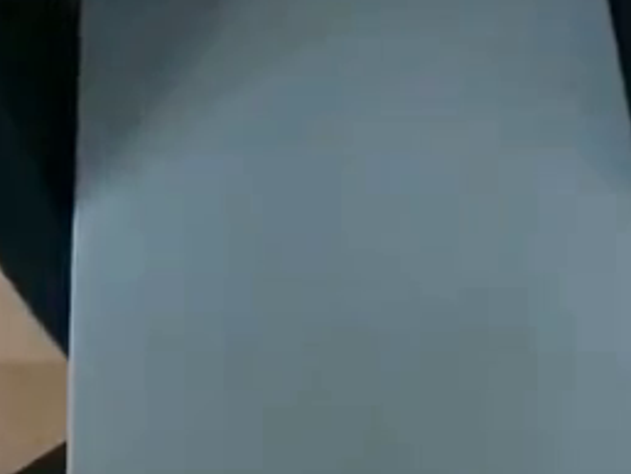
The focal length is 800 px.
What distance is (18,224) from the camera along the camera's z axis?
74 mm

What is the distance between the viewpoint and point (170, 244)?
66 mm

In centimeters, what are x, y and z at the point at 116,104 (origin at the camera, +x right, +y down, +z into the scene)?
(-1.8, -1.2, 7.1)

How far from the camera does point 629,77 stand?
70mm

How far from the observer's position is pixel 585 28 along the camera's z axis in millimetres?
72

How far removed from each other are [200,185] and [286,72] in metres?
0.01

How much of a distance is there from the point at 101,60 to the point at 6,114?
11 millimetres

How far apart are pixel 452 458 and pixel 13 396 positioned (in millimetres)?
107

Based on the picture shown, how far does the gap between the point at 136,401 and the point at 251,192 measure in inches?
0.78

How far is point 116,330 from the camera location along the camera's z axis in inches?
2.52

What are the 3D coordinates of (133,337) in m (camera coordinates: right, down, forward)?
(-0.015, 0.008, 0.064)

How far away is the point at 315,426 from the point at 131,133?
0.098 feet

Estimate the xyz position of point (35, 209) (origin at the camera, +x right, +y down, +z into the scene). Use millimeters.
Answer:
(-26, -2, 73)

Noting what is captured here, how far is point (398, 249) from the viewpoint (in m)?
0.07

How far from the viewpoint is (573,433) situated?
0.205 ft

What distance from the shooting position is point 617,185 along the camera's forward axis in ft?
0.23

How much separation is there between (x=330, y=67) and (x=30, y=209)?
3.0 centimetres

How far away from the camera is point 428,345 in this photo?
0.06 metres
